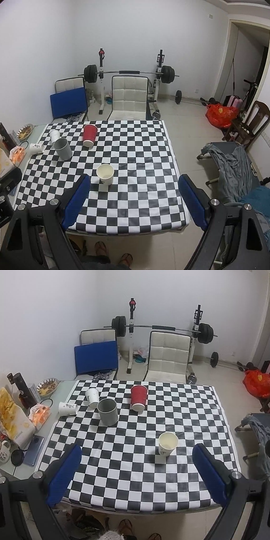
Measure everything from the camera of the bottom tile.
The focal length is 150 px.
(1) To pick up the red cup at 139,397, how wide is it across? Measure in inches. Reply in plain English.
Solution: Approximately 3.0 inches.
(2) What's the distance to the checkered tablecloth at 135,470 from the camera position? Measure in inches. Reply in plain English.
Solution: That's 19.8 inches.
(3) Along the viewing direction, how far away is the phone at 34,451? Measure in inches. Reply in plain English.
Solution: 20.0 inches.
